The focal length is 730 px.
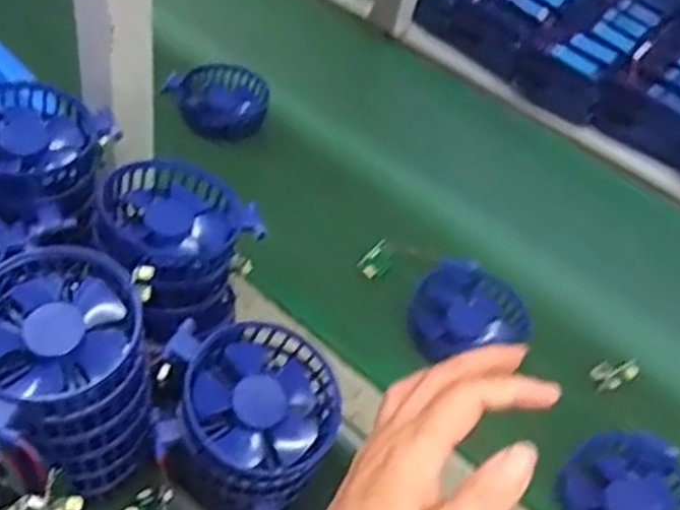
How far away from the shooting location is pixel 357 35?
859 millimetres

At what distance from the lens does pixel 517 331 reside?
1.940 ft

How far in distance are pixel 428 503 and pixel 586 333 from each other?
0.58m

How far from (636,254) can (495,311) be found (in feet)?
0.94

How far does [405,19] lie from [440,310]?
0.41 m

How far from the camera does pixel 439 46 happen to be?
33.59 inches

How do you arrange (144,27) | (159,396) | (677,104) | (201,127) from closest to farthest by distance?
(159,396)
(144,27)
(201,127)
(677,104)

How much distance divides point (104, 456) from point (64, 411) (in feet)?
0.19

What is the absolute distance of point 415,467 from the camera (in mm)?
317

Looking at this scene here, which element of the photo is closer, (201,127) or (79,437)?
(79,437)

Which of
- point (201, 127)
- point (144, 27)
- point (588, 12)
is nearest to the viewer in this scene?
point (144, 27)

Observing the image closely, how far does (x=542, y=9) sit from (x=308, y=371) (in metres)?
0.56

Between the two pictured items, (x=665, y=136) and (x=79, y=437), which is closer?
(x=79, y=437)

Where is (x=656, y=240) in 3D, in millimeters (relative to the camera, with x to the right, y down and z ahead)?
(326, -15, 804)

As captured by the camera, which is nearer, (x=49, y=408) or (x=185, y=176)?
(x=49, y=408)

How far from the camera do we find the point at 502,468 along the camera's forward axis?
0.33 meters

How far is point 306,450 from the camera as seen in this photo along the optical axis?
16.29 inches

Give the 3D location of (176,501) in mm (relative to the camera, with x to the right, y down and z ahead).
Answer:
(-103, 156, 454)

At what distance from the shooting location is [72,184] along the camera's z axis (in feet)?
1.52

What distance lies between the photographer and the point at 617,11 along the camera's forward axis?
0.89 meters

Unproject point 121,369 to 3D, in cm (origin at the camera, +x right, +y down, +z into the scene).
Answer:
(-11.4, 6.0, 37.3)

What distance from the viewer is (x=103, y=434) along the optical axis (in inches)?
15.08

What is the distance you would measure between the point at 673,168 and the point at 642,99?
0.245 ft
